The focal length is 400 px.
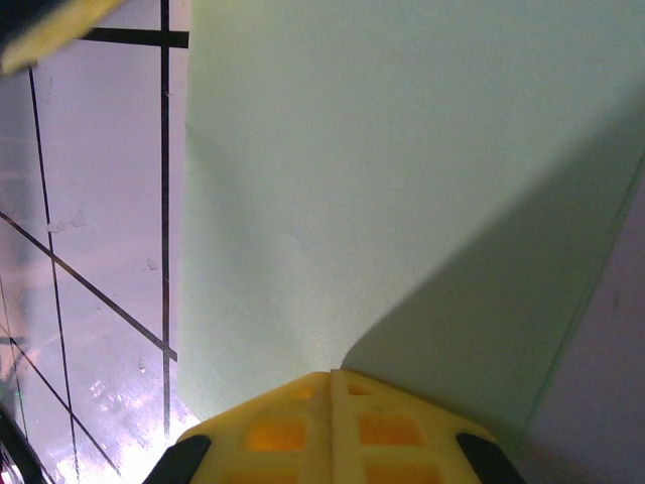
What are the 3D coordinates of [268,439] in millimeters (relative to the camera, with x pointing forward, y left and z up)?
(74, 10, -36)

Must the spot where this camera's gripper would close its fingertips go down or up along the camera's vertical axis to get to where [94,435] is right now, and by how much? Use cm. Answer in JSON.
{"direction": "down", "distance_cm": 6.7}

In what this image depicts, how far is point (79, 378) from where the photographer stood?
209 mm

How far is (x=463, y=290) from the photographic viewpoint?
70 mm

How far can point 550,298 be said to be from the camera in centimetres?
6.1

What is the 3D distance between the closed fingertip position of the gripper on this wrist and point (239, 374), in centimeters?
3.6

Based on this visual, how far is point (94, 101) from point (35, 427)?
276mm

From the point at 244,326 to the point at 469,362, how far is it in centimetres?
6.2

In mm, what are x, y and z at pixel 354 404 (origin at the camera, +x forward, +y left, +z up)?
(73, -6, -29)

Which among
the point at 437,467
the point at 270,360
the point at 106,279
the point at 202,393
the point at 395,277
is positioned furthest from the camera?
the point at 106,279

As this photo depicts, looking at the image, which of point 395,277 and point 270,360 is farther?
point 270,360

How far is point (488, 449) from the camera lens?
0.059 meters

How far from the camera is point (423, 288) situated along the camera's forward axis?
7.4 cm

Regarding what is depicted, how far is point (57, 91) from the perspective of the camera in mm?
153

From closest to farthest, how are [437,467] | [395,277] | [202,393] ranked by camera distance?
1. [437,467]
2. [395,277]
3. [202,393]

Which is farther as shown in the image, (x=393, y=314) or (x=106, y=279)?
(x=106, y=279)

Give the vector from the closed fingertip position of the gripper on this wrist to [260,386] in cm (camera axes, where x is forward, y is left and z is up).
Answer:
(1.9, 1.9, -0.5)

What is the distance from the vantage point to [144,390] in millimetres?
160

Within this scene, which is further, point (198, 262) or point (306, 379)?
point (198, 262)

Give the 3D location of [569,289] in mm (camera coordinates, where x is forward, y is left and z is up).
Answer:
(59, -37, -7)

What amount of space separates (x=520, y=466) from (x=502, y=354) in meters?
0.021

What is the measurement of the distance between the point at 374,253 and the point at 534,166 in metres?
0.032

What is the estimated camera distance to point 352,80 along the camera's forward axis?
2.93 inches

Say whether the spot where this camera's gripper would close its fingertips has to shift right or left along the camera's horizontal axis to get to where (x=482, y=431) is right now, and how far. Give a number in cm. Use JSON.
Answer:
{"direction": "right", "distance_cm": 2.5}

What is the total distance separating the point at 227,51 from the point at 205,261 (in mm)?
56

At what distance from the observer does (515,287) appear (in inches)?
2.52
